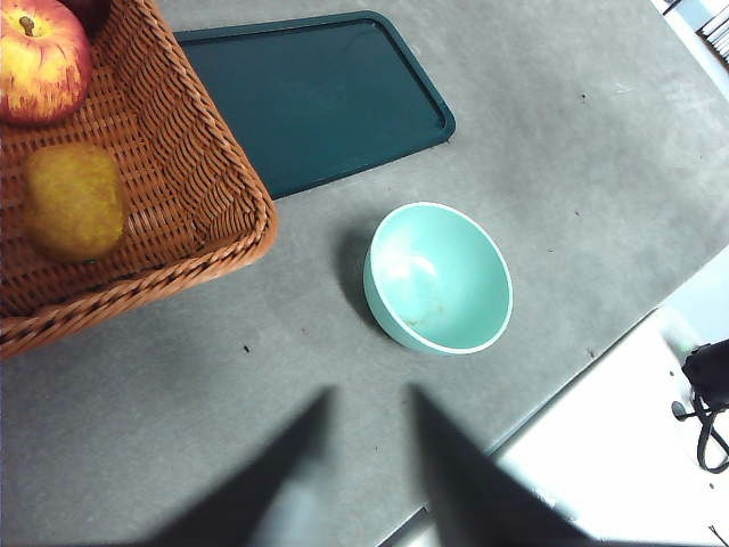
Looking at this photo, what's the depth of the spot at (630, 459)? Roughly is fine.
18 in
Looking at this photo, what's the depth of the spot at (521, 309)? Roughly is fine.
19 in
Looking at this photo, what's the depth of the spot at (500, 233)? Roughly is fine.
20 in
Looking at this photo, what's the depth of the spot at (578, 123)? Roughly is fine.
25 in
